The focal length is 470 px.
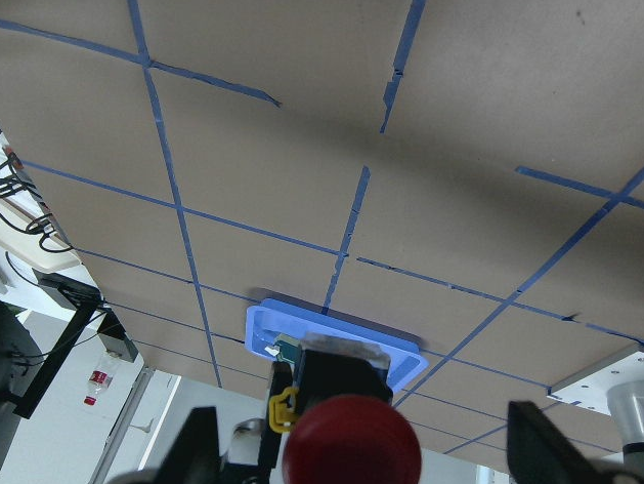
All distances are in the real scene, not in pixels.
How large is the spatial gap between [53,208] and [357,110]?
56.8 cm

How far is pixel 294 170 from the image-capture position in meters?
0.54

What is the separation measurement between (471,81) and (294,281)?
45.3 cm

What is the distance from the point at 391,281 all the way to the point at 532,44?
1.301ft

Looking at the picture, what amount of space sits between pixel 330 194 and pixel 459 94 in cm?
20.0

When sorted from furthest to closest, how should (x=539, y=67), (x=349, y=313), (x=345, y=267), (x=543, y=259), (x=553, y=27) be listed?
(x=349, y=313)
(x=345, y=267)
(x=543, y=259)
(x=539, y=67)
(x=553, y=27)

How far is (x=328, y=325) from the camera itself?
827mm

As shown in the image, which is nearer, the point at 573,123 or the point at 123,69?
the point at 573,123

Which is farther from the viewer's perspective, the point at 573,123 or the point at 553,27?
the point at 573,123

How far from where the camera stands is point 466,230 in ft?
1.80

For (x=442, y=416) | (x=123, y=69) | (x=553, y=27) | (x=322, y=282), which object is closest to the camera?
(x=553, y=27)

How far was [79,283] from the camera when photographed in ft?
4.04

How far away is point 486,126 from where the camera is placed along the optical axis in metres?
0.42

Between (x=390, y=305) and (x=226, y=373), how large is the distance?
0.73 metres

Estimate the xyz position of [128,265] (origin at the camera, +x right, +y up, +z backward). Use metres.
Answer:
(-0.355, -0.042, -0.874)

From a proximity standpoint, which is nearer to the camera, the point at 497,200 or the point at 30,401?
the point at 497,200

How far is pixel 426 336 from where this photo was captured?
807 mm

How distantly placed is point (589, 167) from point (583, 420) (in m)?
0.73

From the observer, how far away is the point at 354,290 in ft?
2.42

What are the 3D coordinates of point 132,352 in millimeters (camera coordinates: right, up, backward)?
(-564, -328, -1418)

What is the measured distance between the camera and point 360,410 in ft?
0.41

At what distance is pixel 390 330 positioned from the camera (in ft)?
2.70

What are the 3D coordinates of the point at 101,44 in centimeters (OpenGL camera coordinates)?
(-21.3, 19.1, -45.9)
